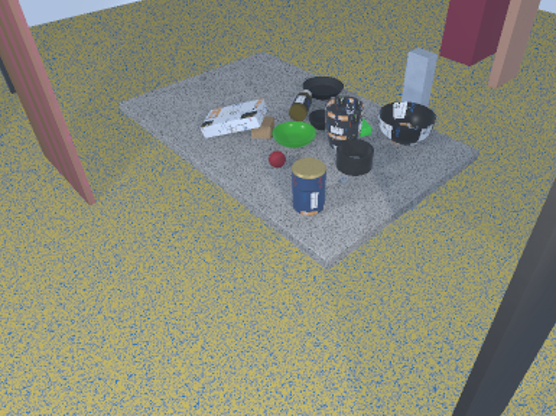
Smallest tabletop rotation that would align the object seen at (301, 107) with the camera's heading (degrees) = 17
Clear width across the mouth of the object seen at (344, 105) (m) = 0.092
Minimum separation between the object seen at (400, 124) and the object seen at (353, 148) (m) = 0.070
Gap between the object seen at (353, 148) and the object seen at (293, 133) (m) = 0.080
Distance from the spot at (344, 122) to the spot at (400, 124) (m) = 0.224
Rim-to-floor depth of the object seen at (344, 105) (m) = 0.111
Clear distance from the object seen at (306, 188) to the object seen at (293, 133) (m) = 0.170
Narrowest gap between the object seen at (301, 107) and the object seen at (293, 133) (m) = 0.048
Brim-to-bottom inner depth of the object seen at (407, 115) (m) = 0.070
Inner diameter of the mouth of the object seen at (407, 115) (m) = 0.146
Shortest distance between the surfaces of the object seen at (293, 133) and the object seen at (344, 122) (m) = 0.027
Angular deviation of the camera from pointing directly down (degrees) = 49
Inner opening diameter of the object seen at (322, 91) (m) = 0.121
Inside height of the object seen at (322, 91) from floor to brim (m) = 0.020
